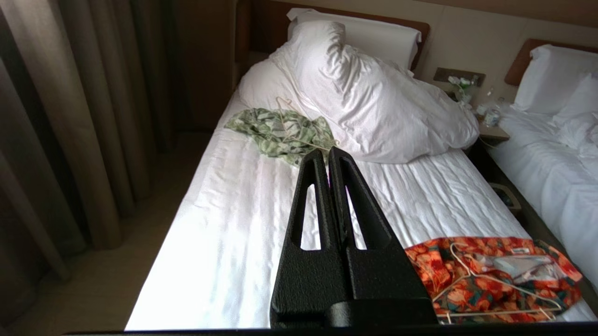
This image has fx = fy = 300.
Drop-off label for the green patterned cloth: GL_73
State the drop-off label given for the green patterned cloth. The drop-off label is GL_73.
The point at x=125, y=277 farther than the point at x=426, y=258 by? Round it. Roughly 44cm
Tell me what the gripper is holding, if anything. nothing
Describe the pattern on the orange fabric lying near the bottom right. a floral or leafy print
Estimate the real-world distance between the shirt at x=467, y=285 and the point at x=435, y=247. Round it. Roughly 12cm
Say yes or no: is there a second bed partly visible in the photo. yes
What's the distance to the shirt at x=467, y=285 from the camera position? Round it. Roughly 76cm
what depth is the point at x=435, y=247 at
Round it. Roughly 85cm
